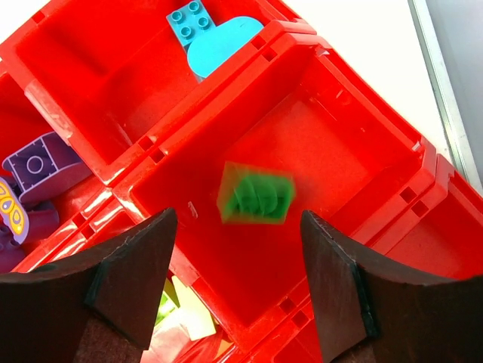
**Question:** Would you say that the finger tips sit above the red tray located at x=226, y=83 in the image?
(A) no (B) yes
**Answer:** (A) no

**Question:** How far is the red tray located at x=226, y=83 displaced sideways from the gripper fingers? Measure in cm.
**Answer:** Left 0.7 cm

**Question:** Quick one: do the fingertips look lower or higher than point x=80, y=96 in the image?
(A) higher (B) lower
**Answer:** (B) lower

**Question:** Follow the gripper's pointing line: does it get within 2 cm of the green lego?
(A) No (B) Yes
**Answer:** (A) No

